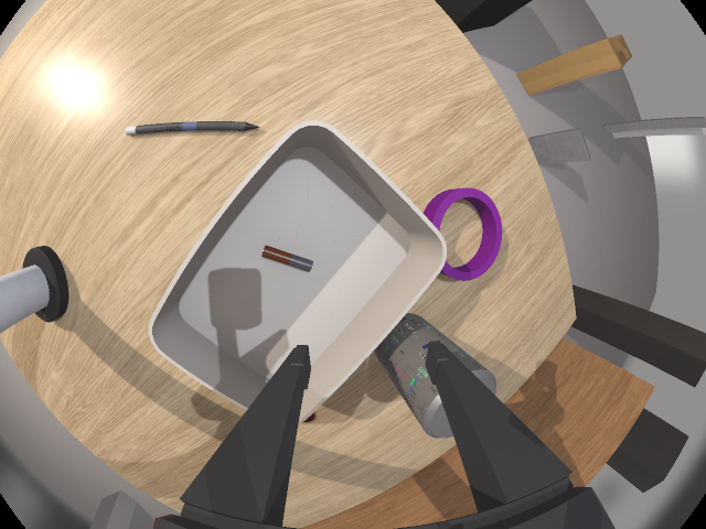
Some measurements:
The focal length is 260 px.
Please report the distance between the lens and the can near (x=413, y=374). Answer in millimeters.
183 millimeters
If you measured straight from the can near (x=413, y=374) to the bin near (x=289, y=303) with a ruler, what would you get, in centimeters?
12.5 centimeters
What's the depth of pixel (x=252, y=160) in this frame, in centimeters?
20.4 centimeters
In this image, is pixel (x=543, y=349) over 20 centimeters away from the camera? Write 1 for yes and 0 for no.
1
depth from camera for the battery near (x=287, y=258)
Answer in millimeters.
215 millimeters
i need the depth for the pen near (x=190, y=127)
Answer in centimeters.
17.6 centimeters
